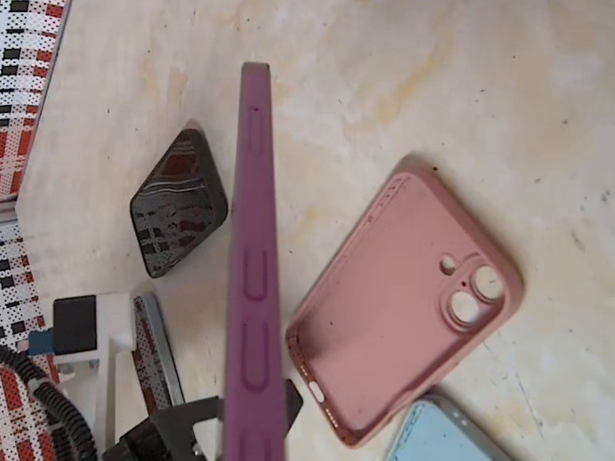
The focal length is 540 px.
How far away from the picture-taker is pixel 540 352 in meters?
0.238

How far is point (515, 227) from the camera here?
23.4 centimetres

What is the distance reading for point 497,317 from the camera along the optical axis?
9.53 inches

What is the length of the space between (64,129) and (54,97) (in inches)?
1.96

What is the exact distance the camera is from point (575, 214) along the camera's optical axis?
217mm

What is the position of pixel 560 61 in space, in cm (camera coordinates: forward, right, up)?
(20.9, 8.9, 5.8)

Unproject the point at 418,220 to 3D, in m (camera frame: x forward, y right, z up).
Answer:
(0.267, 0.050, 0.005)

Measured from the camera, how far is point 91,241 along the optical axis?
60.7 cm

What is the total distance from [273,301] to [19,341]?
36.74 inches

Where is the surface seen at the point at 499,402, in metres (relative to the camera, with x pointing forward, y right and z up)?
(0.256, 0.080, -0.068)

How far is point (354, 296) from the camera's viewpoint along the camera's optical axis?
0.306 m

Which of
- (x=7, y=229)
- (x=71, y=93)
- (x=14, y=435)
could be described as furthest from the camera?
(x=7, y=229)

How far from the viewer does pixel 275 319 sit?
0.079 meters

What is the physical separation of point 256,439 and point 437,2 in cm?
21.6

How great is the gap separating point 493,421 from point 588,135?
0.401ft

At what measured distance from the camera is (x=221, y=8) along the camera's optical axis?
0.348m

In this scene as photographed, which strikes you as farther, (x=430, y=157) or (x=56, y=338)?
(x=56, y=338)

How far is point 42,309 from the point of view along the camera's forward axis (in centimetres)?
82.1

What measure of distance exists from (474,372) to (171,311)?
0.957 ft

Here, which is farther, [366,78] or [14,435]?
[14,435]

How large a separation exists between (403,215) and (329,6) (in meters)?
0.108

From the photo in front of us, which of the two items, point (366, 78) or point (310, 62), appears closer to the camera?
point (366, 78)

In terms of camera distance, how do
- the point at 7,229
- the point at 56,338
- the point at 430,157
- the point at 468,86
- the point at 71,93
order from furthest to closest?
the point at 7,229, the point at 71,93, the point at 56,338, the point at 430,157, the point at 468,86
